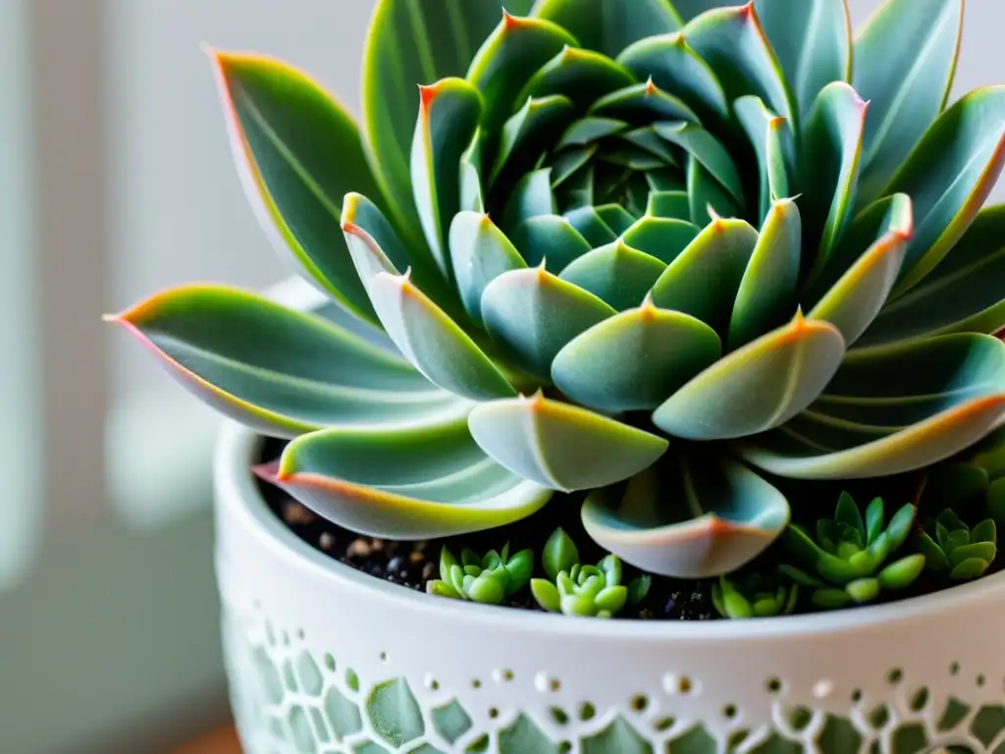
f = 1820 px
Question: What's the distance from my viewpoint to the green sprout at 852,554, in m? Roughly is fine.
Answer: Maybe 0.25m.

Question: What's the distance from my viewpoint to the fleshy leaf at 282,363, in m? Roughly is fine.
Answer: Maybe 0.28m.

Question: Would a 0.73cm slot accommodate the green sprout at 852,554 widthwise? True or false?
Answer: false

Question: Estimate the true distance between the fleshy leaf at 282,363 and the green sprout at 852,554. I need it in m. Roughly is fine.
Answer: 0.09m

